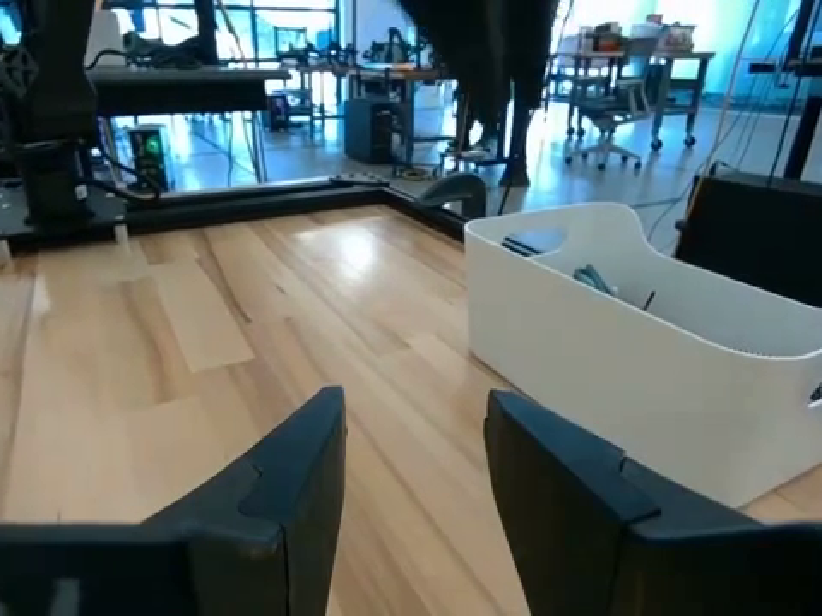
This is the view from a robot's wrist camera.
<question>Quick sanity check: is the bin at pixel (682,344) closer than 30 cm to the end effector tips? Return a boolean.</question>
<answer>True</answer>
